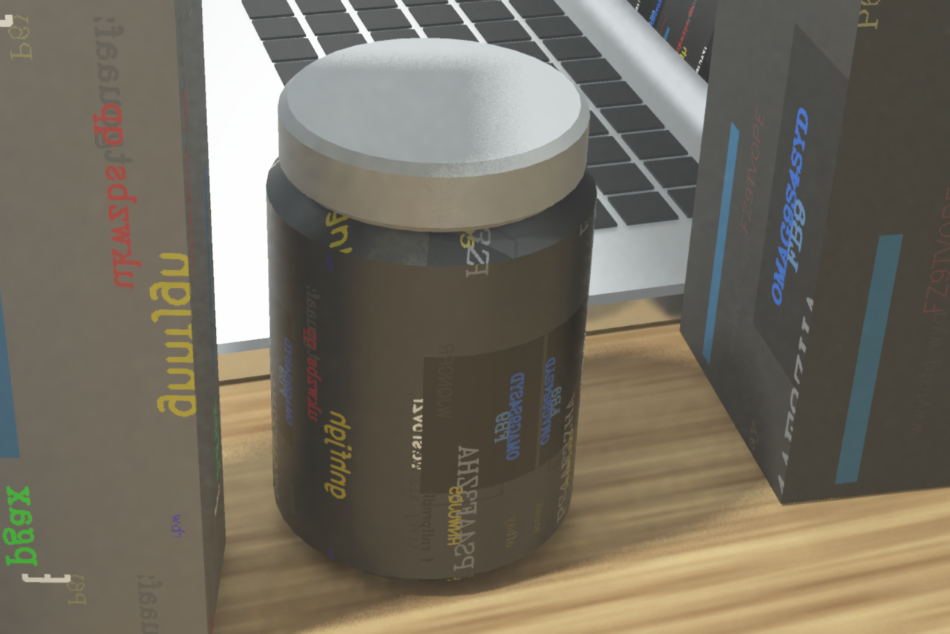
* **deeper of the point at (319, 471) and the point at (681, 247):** The point at (681, 247)
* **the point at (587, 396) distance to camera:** 46.5cm
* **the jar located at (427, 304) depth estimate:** 35.5cm
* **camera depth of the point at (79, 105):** 30.9cm
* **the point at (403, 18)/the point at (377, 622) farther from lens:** The point at (403, 18)
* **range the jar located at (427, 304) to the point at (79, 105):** 8.2cm
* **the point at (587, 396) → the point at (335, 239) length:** 12.8cm
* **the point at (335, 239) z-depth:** 35.5cm
